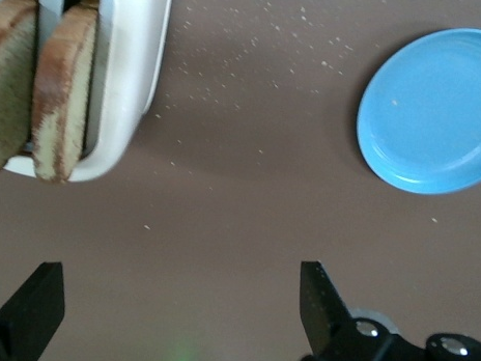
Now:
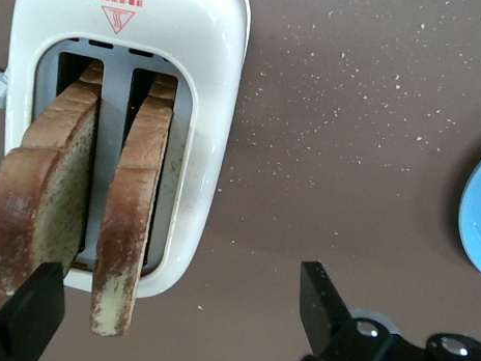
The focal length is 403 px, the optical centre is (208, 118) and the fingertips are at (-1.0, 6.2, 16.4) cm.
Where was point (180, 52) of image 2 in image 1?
out of view
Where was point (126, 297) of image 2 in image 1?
[58, 134]
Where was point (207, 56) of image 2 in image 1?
out of view
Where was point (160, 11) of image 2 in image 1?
out of view
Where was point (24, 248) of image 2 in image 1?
out of view
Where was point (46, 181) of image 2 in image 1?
out of view
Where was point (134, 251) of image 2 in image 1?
[62, 94]
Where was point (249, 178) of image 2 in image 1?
[183, 104]
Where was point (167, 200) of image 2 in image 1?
[98, 91]
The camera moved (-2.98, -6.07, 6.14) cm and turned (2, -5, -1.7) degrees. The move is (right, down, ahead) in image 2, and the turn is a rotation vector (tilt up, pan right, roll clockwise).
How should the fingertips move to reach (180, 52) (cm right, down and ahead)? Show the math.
In image 1: out of view, so can't triangulate
Estimated depth ≈ 20.6 cm
Right of the camera = (x - centre x) · depth / focal length = (180 - 208) · 20.6 / 403 = -1.4 cm
Down from the camera = (y - centre y) · depth / focal length = (52 - 118) · 20.6 / 403 = -3.4 cm
Offset = (right, down, depth) - fingertips = (-1.4, -3.4, 20.6) - (-1.0, 6.2, 16.4) = (-0.4, -9.6, 4.2) cm
Is that point where the fingertips would close? no
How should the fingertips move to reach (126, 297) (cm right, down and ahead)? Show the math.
In image 1: (58, 134)
Lens distortion: small
With the camera's turn undone = (58, 134) rotated by (-2, 5, 1.7) degrees = (96, 144)
Parallax in y = 144 - 297 = -153 px
Pixels from centre = 144 - 118 = 26 px
Depth = (focal length · move down - pixels from centre · move ahead) / parallax = (403 · (-6.07) - 26 · 6.14) / (-153) = (-2446.21 - 159.64) / (-153) = -2605.85 / (-153) = 17.0 cm
Right of the camera = (x - centre x) · depth / focal length = (126 - 208) · 17.0 / 403 = -3.5 cm
Down from the camera = (y - centre y) · depth / focal length = (297 - 118) · 17.0 / 403 = 7.6 cm
Offset = (right, down, depth) - fingertips = (-3.5, 7.6, 17.0) - (-1.0, 6.2, 16.4) = (-2.5, 1.4, 0.6) cm
Is that point where the fingertips would close? maybe
